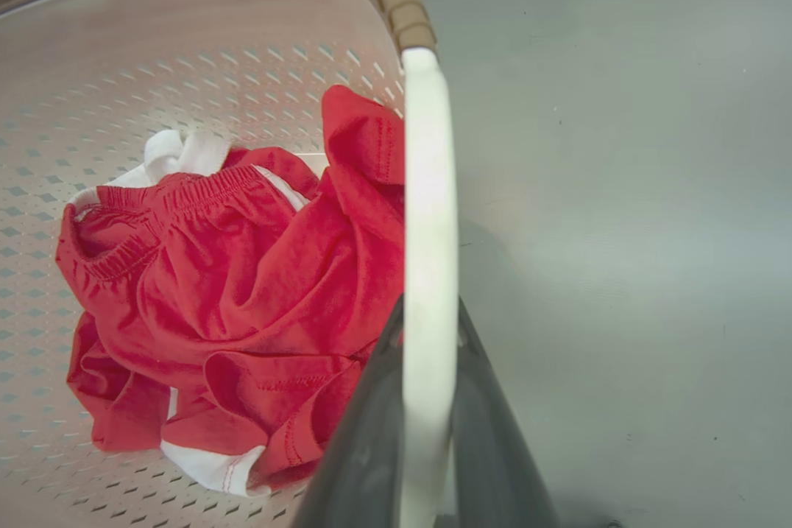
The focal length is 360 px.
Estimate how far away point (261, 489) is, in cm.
17.3
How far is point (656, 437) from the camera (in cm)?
20.2
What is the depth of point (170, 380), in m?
0.219
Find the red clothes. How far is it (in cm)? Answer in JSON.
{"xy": [230, 277], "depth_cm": 17.7}
